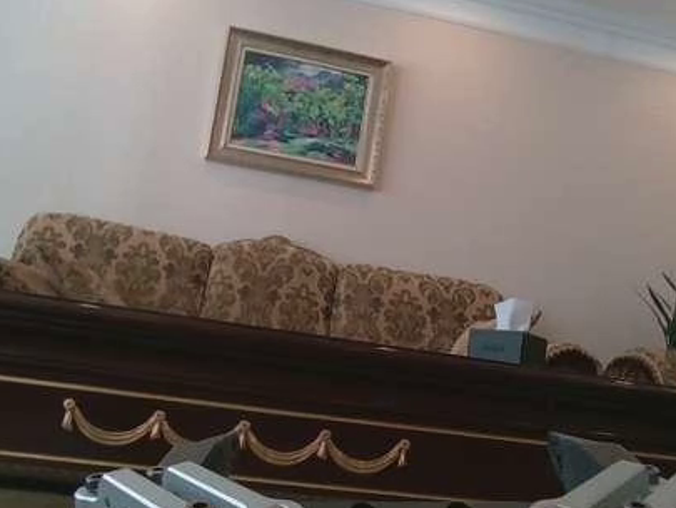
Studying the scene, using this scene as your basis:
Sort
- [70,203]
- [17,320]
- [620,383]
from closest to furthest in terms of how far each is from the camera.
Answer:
[17,320]
[620,383]
[70,203]

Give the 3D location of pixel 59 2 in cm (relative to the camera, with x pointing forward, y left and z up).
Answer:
(303.9, 125.1, 112.7)

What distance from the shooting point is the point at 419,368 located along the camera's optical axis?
857 millimetres

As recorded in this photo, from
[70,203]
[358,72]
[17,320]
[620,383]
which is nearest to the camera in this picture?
[17,320]

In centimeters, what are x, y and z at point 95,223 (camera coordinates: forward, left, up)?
(265.1, 96.4, 12.0)

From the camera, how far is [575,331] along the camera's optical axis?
10.143 feet

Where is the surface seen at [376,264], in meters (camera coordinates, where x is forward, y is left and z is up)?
(3.048, -0.181, -0.054)

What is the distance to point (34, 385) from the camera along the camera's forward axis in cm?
80.7

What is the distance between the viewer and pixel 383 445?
33.68 inches

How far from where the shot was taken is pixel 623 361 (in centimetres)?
199.6

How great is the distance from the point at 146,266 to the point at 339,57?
1.369m

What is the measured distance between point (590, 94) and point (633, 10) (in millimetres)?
471

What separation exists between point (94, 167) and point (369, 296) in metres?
1.348

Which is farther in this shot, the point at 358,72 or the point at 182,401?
the point at 358,72

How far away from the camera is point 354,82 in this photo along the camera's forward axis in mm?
3171

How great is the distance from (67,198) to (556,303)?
2.310 metres

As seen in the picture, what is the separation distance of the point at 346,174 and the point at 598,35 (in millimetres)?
1561

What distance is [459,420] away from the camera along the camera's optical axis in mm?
874

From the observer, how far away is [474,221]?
3153 mm

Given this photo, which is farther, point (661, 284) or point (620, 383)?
point (661, 284)

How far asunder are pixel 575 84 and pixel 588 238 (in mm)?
804

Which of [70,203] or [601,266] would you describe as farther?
[601,266]

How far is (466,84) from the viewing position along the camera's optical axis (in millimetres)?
3270
